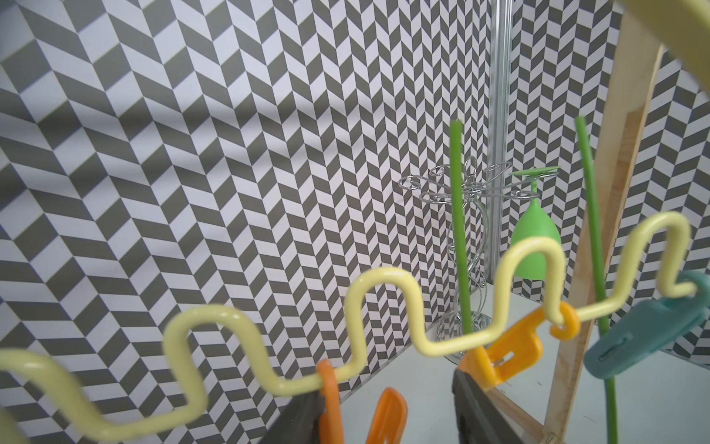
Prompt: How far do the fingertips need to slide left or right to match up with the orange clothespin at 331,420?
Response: Left: 1.5 centimetres.

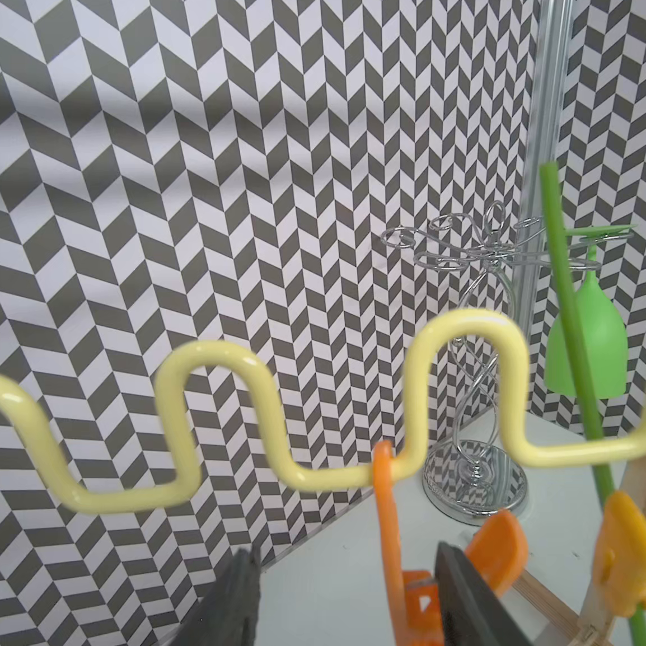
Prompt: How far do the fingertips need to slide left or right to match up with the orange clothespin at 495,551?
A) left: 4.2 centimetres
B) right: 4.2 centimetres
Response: B)

